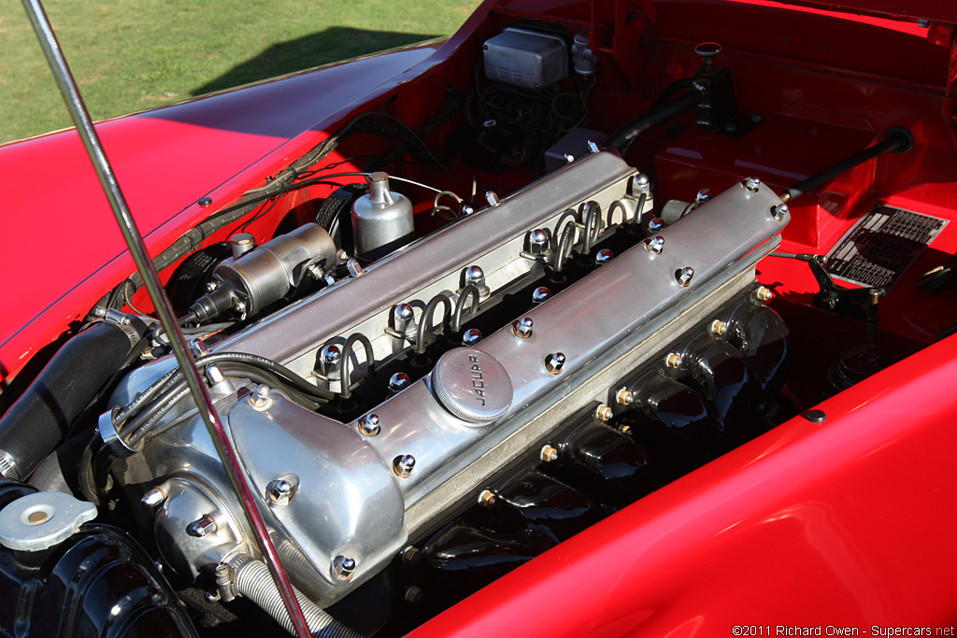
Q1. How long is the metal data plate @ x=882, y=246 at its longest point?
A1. about 17 cm

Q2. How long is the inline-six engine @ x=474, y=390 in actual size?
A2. about 76 cm

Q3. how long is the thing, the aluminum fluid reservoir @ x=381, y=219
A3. about 11 cm

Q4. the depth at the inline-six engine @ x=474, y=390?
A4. about 124 cm

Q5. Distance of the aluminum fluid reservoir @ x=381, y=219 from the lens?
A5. about 151 cm

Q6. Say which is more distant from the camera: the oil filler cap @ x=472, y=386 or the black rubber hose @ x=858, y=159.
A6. the black rubber hose

